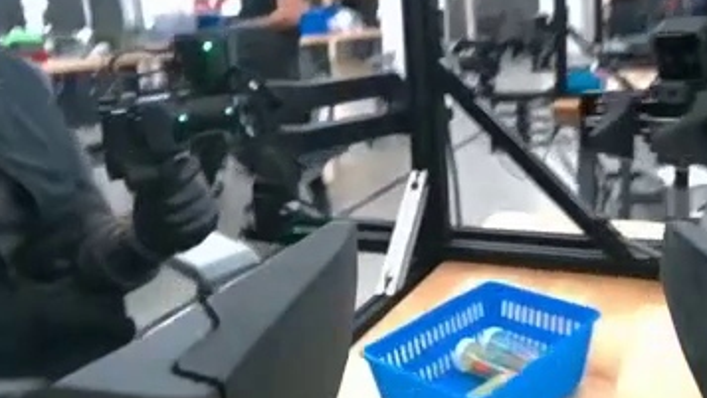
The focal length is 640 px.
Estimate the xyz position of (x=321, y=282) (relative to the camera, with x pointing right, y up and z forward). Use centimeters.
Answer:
(-0.4, -1.1, 8.9)

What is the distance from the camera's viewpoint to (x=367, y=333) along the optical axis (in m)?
0.63

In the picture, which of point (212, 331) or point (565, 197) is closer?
point (212, 331)

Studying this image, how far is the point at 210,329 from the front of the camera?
0.240ft

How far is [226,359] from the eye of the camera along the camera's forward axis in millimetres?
67

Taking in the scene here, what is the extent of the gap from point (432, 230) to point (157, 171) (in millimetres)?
311

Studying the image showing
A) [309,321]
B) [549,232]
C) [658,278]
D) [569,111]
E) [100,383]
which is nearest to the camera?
[100,383]

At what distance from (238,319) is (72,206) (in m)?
0.77

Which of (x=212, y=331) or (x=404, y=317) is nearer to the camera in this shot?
(x=212, y=331)

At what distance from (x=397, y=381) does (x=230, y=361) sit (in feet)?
1.30

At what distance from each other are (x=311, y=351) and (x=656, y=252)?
2.116ft

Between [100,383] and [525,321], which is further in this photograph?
[525,321]

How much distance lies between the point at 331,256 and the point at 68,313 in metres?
0.76

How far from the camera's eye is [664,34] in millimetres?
493

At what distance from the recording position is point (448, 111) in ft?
2.40

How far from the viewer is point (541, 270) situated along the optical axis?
0.71m

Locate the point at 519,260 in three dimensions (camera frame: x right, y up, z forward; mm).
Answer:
(191, -70, 724)

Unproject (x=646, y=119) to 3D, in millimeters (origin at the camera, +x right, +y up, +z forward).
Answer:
(243, 65, 501)

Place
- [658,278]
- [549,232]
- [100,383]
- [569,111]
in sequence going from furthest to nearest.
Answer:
[569,111] → [549,232] → [658,278] → [100,383]

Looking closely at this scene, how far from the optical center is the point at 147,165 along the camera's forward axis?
634 millimetres

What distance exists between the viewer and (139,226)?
0.67 m

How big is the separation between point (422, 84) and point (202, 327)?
0.67 meters

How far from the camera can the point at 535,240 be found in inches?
29.60
